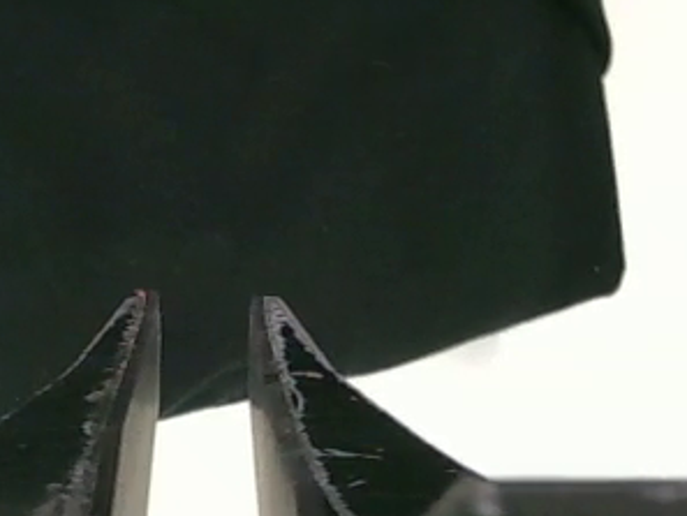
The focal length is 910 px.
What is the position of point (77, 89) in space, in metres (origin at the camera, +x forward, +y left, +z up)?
(0.207, 0.063, 0.040)

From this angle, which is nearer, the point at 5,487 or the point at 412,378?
the point at 5,487

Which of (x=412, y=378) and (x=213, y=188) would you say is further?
(x=412, y=378)

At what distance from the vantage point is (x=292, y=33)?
0.762 ft

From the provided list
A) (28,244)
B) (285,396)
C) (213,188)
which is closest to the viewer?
(285,396)

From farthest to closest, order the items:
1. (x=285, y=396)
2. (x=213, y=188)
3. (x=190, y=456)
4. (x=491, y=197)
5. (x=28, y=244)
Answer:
(x=190, y=456) → (x=491, y=197) → (x=213, y=188) → (x=28, y=244) → (x=285, y=396)

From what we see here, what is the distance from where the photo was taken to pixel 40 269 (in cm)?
20.1

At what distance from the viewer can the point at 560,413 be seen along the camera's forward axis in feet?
1.284

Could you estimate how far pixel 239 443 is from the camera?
0.310 m

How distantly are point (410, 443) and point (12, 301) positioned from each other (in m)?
0.136

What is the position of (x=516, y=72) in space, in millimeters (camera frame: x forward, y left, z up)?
(269, -50, 54)

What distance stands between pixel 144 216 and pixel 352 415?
0.418 feet

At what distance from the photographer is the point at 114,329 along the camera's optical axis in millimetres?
124

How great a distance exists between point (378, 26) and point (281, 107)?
3.7cm

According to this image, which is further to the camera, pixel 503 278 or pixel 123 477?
pixel 503 278

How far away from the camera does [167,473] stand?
0.976 feet

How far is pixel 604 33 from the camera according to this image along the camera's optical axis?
0.288 m

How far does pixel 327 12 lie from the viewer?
0.237 m

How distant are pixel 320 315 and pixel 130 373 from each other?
13.2cm

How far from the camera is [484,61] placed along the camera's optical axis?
262mm

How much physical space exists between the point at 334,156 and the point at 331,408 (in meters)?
0.145

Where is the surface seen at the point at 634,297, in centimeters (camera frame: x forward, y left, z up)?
(40.1, -12.1, -1.6)
